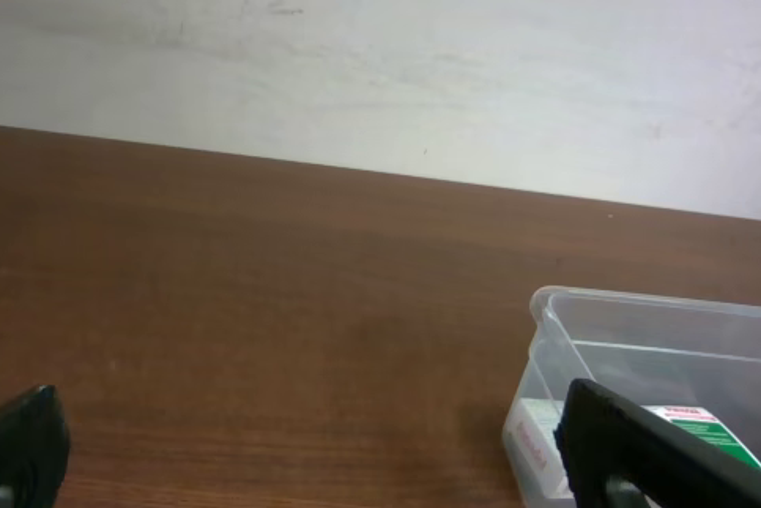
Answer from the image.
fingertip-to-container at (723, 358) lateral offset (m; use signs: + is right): 0.240
